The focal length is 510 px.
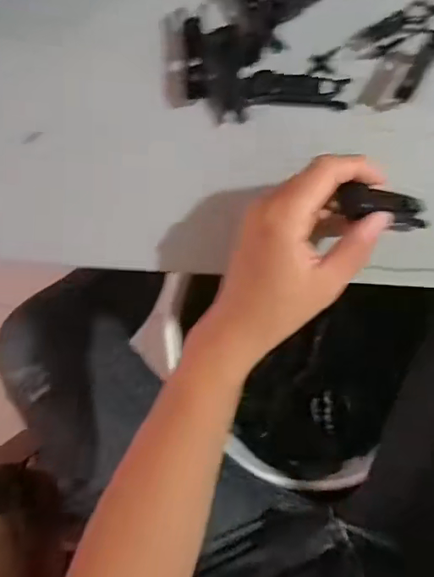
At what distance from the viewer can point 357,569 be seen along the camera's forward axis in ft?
1.402

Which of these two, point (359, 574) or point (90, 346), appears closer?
point (359, 574)

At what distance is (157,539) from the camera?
1.029 ft

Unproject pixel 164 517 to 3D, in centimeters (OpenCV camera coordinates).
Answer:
(-3.0, 12.9, 31.5)

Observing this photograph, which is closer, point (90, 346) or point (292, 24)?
point (292, 24)

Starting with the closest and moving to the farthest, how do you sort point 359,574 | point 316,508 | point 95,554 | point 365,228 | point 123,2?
1. point 365,228
2. point 95,554
3. point 123,2
4. point 359,574
5. point 316,508

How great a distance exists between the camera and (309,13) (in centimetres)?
32.4

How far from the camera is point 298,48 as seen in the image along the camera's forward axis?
1.070ft

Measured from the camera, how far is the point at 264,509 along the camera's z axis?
1.627 ft

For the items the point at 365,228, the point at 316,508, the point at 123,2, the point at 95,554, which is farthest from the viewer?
the point at 316,508

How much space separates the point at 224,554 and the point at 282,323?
25.2 centimetres

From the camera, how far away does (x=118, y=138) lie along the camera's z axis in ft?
1.379

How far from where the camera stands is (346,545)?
434mm

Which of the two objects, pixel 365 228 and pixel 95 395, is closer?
pixel 365 228

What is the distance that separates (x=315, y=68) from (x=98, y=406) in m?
0.373

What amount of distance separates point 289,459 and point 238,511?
0.083 m

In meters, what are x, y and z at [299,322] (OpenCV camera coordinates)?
(0.047, 0.018, 0.298)

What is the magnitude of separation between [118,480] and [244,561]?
175mm

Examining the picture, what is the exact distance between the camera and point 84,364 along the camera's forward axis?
52.3cm

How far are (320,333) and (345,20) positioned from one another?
1.029 feet

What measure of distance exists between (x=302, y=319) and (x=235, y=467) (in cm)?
27.1

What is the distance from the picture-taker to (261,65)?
32.6cm

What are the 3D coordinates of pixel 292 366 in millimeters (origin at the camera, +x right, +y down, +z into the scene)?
(78, 77, 547)
